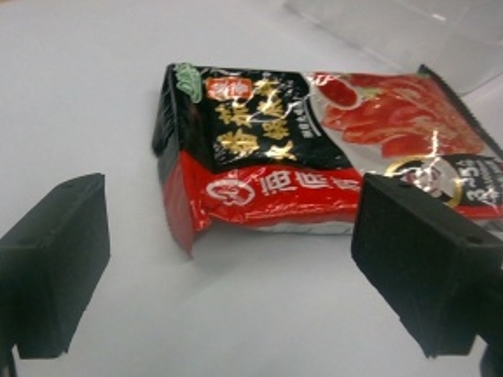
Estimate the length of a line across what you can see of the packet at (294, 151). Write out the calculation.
Actual size ≈ 20.2 cm
Endpoints: (158, 158), (495, 141)
Apparent size = √((495 − 158)² + (158 − 141)²) = 337 px
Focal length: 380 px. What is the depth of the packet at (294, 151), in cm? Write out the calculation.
Distance = focal length × actual size / apparent size = 380 × 20.2 / 337 = 22.8 cm
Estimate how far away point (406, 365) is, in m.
0.171
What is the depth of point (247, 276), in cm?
19.4
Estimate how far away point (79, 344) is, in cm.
16.6
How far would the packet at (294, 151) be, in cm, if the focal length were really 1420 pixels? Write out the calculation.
Distance = focal length × actual size / apparent size = 1420 × 20.2 / 337 = 85.1 cm
